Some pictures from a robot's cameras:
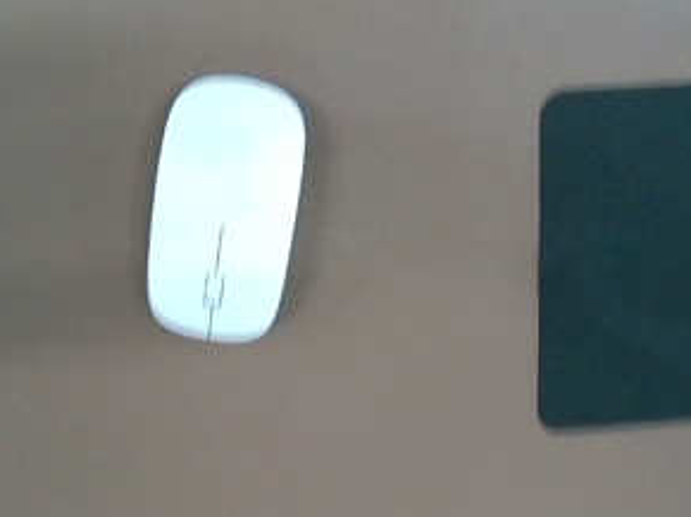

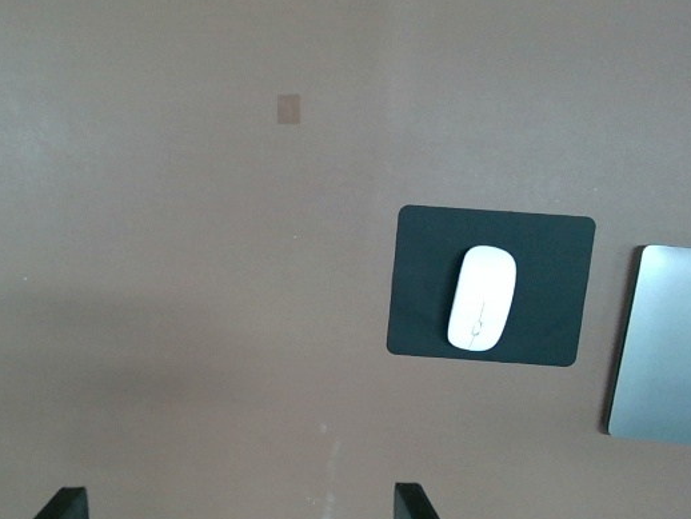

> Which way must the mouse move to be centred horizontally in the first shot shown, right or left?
right
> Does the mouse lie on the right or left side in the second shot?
right
